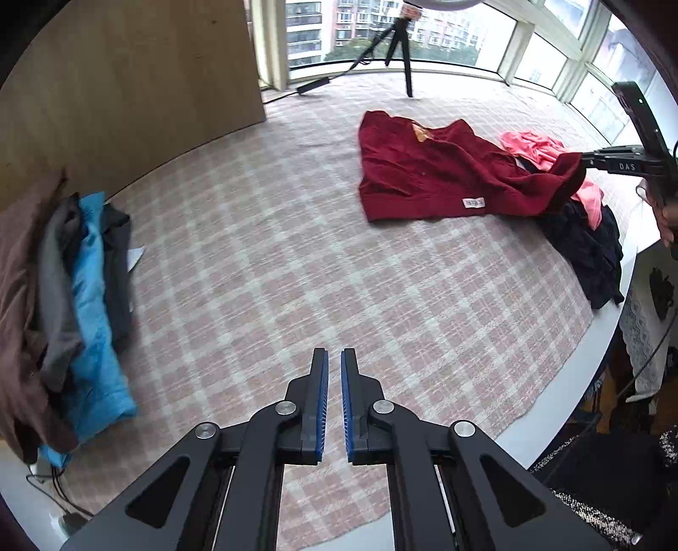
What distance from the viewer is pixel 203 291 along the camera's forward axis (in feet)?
0.818

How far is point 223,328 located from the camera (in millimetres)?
236

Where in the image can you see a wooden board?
(126, 85)

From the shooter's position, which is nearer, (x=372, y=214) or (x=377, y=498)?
(x=377, y=498)

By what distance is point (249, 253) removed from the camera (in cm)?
26.8

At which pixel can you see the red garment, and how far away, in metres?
(423, 178), 0.316 metres

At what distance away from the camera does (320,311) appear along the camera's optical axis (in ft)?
0.814

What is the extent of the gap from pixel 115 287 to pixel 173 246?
3.46 inches

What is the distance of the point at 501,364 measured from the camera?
9.18 inches

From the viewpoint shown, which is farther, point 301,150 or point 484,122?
point 484,122

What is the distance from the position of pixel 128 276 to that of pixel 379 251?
1.003 feet

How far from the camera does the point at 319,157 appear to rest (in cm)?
33.1

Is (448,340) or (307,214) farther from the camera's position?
(307,214)

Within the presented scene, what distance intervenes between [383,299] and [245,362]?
0.147 meters

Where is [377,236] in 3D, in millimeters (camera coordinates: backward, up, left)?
(-283, 56, -46)

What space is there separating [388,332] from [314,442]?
187 millimetres

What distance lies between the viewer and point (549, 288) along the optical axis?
0.895ft

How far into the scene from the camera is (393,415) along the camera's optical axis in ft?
0.236

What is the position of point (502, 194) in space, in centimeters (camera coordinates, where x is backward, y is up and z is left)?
(-29.7, 13.1, -23.6)
